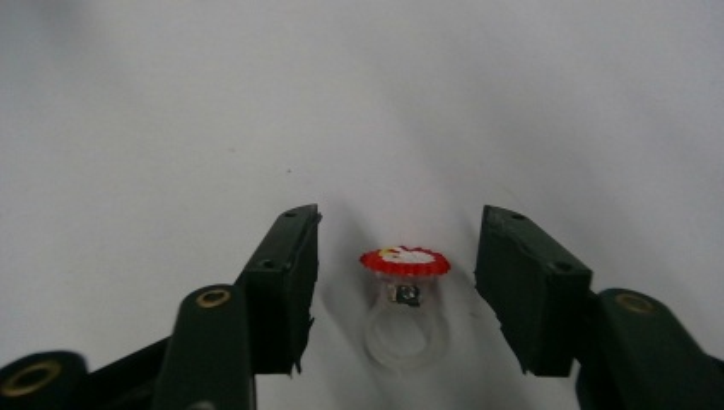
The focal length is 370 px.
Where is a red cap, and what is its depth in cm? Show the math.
Pixel: (400, 260)
Edges: (361, 261), (446, 261)
Apparent size = 446 - 361 = 85 px
Real size ~ 2.3 cm
Distance = focal length * real size / apparent size = 370 * 2.3 / 85 = 10.0 cm
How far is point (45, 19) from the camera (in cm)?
15.7
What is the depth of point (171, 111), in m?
0.14
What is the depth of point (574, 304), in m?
0.07
